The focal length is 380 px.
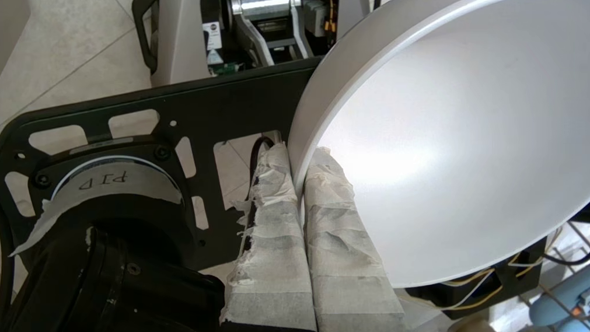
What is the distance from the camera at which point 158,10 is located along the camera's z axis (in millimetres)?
785

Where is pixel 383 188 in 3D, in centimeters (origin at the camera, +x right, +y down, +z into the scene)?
(3.5, 0.9, 15.5)

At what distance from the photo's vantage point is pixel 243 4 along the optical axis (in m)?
0.853

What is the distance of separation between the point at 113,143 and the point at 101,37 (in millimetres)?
864

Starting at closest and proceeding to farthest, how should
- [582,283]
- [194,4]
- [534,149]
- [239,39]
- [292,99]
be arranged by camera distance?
[534,149] < [292,99] < [194,4] < [239,39] < [582,283]

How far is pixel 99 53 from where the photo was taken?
97.4 centimetres

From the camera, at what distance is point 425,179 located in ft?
0.508

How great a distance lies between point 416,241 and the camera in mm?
154

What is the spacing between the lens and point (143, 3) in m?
0.760

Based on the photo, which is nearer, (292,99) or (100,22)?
(292,99)

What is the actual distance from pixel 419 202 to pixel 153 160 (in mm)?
180

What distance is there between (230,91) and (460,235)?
186 mm

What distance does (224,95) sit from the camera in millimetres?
277

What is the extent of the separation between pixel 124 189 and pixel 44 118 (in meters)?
0.095

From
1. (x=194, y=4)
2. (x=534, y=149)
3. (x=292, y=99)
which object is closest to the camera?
(x=534, y=149)

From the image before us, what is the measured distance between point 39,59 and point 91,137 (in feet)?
2.880

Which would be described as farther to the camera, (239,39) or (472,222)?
(239,39)

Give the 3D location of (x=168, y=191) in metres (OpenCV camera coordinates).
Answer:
(-0.082, 0.016, 0.239)

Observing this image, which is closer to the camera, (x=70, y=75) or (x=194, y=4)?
(x=194, y=4)

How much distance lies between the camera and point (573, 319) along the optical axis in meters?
2.434

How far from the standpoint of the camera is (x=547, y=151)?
0.462 feet

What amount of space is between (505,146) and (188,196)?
0.219 m

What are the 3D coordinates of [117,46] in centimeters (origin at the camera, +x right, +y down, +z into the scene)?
(-46.9, -31.6, 98.1)
